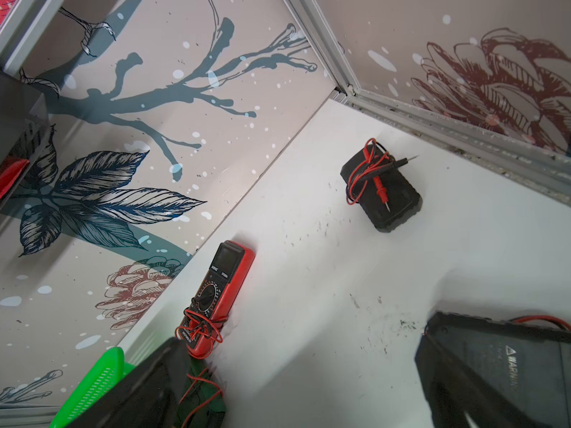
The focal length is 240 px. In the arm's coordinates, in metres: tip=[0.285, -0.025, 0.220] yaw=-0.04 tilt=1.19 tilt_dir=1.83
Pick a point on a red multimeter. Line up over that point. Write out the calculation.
Red multimeter: at (215, 293)
Spot straight below the gripper: (426, 379)
Offset right in the image: about -0.318 m
Offset up in the image: about 0.129 m
Image right, in the arm's axes = (cos(yaw), sin(yaw)) = (cos(-0.04), sin(-0.04)) = (0.999, -0.040)
Image up, in the arm's axes = (-sin(yaw), cos(yaw)) = (0.040, 0.999)
Move = offset right * image right + offset up * image up = -0.318 * (0.999, -0.040) + 0.129 * (0.040, 0.999) = (-0.313, 0.142) m
Goal = tip + move = (0.285, -0.025) + (-0.313, 0.142) = (-0.028, 0.117) m
Length of the move = sqrt((-0.313)^2 + 0.142^2) = 0.344 m
Lined up before the move (within 0.02 m)? 0.344 >= 0.02, so no
